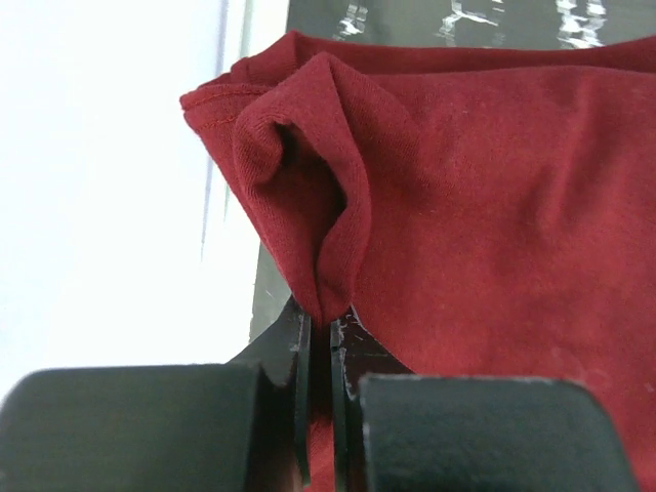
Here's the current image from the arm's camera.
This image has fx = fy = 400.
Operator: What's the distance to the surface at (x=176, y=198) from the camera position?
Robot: I'd say 20.7 cm.
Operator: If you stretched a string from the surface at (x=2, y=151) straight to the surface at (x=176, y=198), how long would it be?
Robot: 9.1 cm
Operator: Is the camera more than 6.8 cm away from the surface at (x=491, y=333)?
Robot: yep
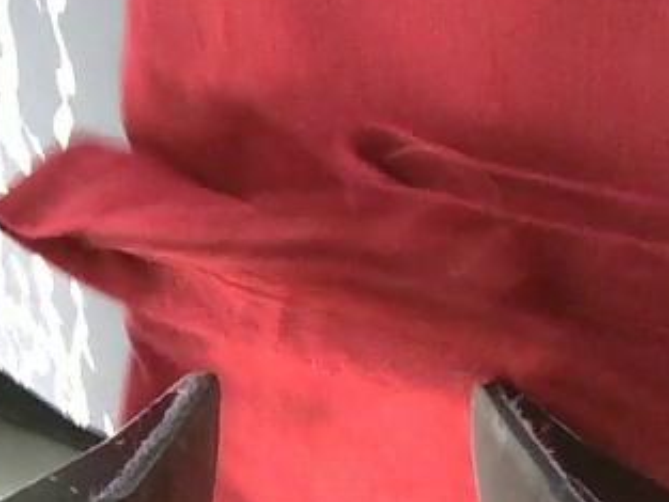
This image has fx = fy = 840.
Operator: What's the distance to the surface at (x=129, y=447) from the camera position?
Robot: I'd say 10.7 cm.
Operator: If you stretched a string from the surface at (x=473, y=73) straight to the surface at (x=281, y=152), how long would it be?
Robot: 4.8 cm
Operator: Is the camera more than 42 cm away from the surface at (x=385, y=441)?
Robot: nope
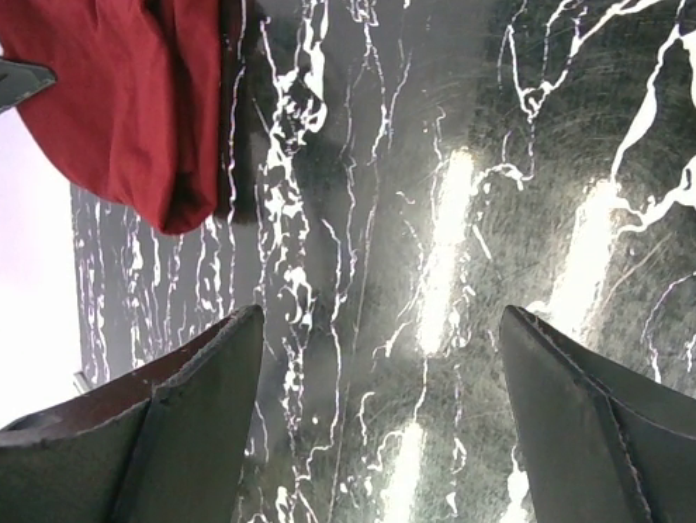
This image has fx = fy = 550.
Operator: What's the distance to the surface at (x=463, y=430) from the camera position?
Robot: I'd say 28.6 cm.
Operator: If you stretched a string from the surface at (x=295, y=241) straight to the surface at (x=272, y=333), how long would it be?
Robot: 8.4 cm
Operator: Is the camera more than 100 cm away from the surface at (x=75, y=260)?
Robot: nope
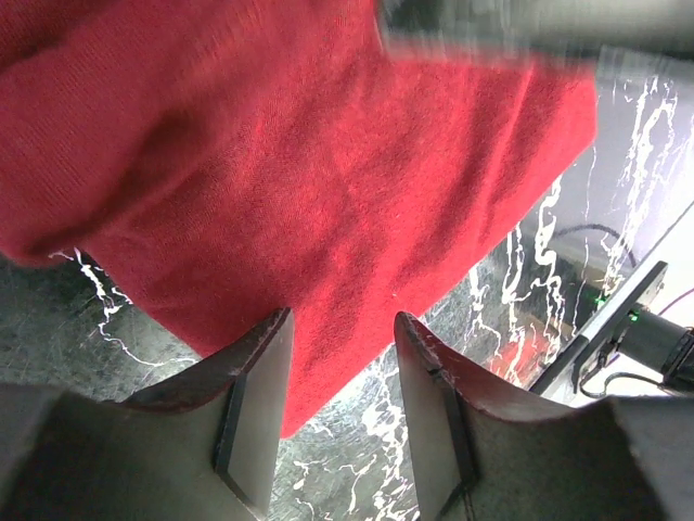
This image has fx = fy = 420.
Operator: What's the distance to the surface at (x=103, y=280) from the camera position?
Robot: I'd say 12.4 cm.
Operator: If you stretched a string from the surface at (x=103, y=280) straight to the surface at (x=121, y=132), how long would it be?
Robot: 4.9 cm
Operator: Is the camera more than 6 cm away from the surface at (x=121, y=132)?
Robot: yep
